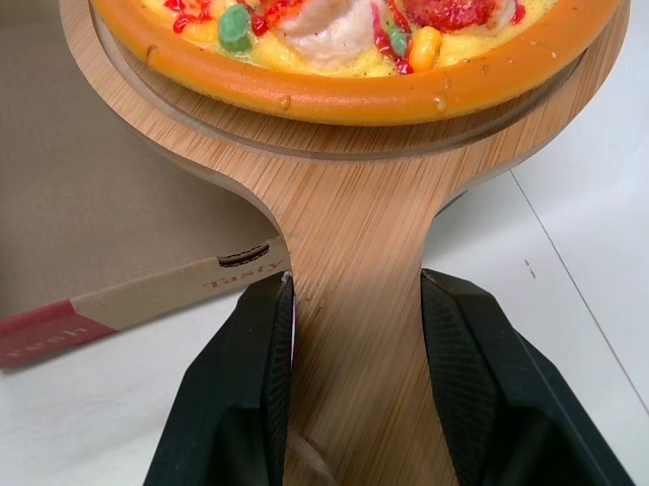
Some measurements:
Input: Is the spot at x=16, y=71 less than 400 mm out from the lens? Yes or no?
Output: yes
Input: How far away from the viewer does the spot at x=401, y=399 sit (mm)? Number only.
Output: 85
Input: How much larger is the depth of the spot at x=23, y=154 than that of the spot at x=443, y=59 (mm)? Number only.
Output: 92
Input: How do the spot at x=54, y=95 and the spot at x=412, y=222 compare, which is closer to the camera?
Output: spot at x=412, y=222
